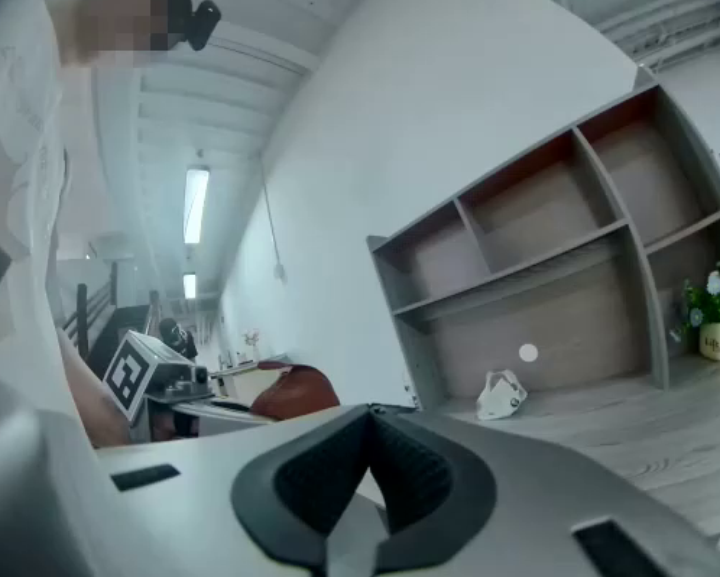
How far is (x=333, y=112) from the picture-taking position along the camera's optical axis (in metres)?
1.018

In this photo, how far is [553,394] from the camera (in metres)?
0.419

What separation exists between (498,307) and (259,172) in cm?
219.2

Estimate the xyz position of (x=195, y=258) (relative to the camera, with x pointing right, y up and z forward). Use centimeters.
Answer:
(-255.9, 48.4, 296.1)

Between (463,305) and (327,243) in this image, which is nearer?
(463,305)

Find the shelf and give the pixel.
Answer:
[558, 255]

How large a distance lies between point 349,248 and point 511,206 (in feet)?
2.253

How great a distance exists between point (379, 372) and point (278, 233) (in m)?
1.244

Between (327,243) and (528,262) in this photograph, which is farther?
(327,243)

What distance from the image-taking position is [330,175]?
107.0 centimetres

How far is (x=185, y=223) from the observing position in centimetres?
186.2

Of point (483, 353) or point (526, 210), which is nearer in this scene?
point (526, 210)

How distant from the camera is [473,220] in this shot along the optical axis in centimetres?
51.8

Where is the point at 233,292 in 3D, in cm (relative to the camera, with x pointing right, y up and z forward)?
(-182.0, -5.5, 290.8)

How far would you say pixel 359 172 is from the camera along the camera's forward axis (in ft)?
3.004

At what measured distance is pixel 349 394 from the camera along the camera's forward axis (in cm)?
112.7

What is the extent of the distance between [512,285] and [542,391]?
1.029 ft

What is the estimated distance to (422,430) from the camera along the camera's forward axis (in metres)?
0.076

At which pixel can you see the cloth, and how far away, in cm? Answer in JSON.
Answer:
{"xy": [289, 392], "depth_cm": 19.7}
